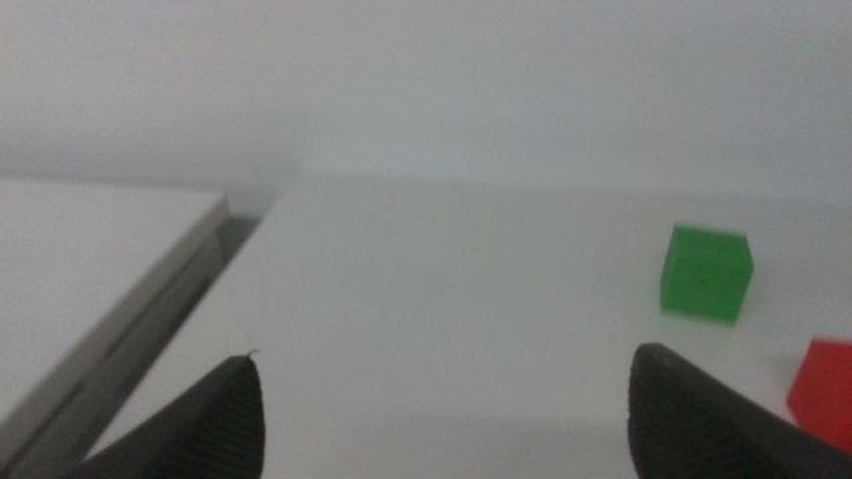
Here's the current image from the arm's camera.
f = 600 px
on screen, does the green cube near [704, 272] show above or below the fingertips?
above
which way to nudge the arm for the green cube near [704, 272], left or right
right
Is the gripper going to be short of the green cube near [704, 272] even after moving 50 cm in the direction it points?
no
